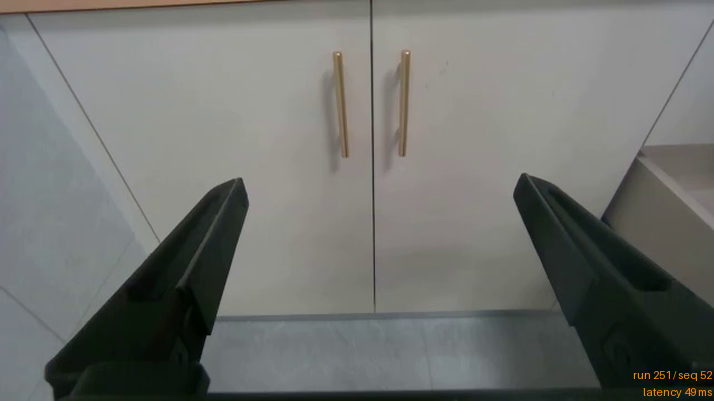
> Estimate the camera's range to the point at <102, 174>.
51.5 centimeters
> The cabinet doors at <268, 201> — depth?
55.1 centimeters
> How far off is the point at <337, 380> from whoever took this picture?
76.4 centimeters
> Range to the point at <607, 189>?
54.0 centimeters
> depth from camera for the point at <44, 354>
43.9 centimeters
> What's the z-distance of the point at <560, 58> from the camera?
40.8 centimeters
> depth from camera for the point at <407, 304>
74.3 centimeters
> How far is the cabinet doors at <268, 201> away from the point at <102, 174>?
23.5 centimeters
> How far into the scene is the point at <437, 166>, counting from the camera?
51.1 centimeters
